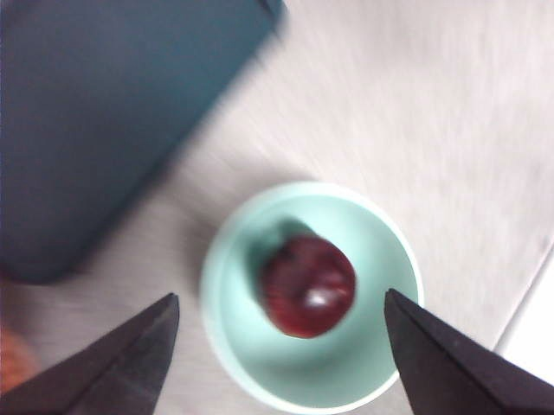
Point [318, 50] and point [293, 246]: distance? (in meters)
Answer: Best guess: 0.160m.
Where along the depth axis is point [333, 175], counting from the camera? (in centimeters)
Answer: It's 28.2cm away.
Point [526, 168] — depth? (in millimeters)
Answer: 302mm.
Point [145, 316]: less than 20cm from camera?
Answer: Yes.
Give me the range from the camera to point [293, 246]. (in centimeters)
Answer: 22.1cm from the camera.
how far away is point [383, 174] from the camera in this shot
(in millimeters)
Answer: Its depth is about 287mm.
